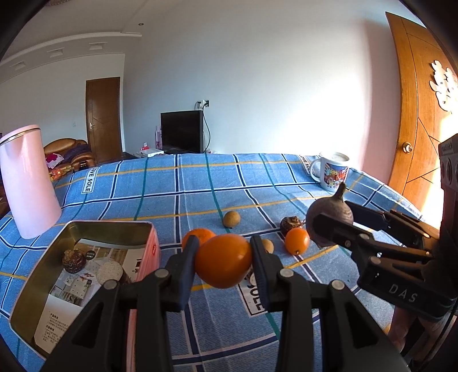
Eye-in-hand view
the round orange fruit at column 223, row 259 width, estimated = 3.1 cm
straight-line distance the dark brown wrinkled fruit at column 288, row 222 to the round orange fruit at column 223, row 259 = 19.3 cm
which nearer the round orange fruit at column 223, row 259 vs the mug = The round orange fruit
